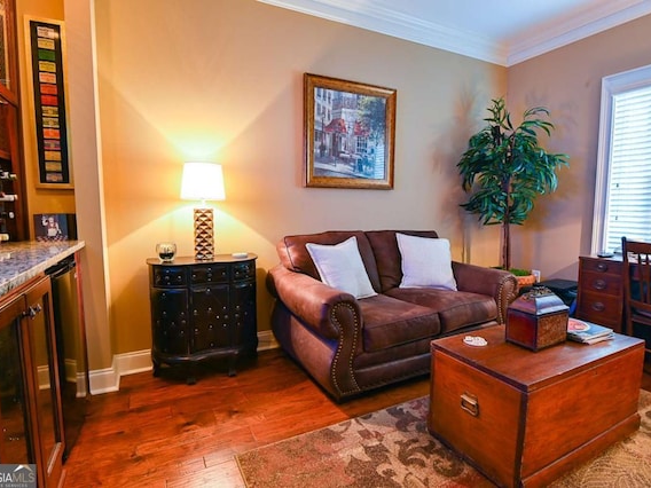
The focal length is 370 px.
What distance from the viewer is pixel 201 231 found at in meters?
2.52

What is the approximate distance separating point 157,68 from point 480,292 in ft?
9.37

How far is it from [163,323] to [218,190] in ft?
3.03

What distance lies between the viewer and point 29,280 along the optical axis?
126cm

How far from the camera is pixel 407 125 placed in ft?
11.5

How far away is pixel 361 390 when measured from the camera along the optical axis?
2.14 meters

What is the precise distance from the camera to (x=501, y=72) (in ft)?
13.1

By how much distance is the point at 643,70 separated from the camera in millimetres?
2946

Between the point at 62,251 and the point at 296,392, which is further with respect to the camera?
the point at 296,392

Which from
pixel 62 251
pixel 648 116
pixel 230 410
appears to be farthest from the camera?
pixel 648 116

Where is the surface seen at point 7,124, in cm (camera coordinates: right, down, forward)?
(-179, -67, 210)

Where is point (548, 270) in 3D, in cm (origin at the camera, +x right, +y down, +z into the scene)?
(226, 27, 370)

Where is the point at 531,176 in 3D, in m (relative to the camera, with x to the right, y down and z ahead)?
(1.88, -0.61, 3.34)

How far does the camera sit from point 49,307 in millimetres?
1470

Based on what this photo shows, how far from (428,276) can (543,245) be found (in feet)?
5.27

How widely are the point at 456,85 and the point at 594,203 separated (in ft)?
5.63

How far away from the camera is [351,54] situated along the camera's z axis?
10.4ft

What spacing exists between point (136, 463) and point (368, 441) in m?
1.06

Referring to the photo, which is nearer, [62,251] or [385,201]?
[62,251]

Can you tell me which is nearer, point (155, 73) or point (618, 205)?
point (155, 73)

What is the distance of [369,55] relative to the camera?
325 cm

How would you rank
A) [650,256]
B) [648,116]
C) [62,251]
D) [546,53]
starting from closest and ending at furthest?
[62,251], [650,256], [648,116], [546,53]

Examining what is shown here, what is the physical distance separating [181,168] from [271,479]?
206cm
